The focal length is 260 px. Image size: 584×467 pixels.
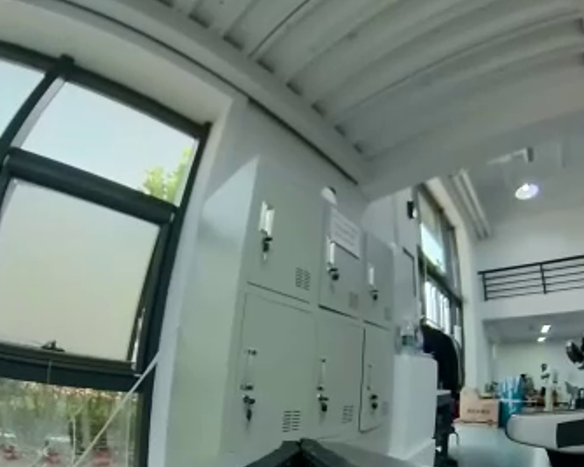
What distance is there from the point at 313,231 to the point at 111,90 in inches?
57.80

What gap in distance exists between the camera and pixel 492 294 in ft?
18.209

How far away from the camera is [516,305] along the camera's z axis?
5.035 meters

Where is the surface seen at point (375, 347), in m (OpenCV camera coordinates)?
(0.363, 0.472, 1.026)

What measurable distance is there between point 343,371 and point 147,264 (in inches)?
43.23

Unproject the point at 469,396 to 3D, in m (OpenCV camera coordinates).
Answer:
(3.300, 2.731, 3.630)

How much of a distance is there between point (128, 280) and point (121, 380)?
500 mm

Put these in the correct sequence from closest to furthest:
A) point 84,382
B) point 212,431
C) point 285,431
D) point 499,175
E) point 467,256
1. point 212,431
2. point 285,431
3. point 84,382
4. point 499,175
5. point 467,256

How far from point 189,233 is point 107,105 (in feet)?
3.227

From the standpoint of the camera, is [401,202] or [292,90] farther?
[401,202]

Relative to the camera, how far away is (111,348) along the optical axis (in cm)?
103.6

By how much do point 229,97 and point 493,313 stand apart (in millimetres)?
6941

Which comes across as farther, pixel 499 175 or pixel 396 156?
pixel 499 175

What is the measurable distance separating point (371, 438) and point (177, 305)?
3.301 feet

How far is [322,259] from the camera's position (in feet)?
3.107

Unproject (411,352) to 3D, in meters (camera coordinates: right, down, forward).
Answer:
(0.654, 0.607, 1.241)

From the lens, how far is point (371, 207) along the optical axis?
92.69 inches

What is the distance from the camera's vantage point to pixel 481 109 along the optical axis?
5.391ft

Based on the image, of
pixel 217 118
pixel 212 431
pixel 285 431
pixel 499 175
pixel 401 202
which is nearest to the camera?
pixel 212 431

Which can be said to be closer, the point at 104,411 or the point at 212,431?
the point at 212,431

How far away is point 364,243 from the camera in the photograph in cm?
118.6

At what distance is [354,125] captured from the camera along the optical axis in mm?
2030

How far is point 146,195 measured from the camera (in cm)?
126.7
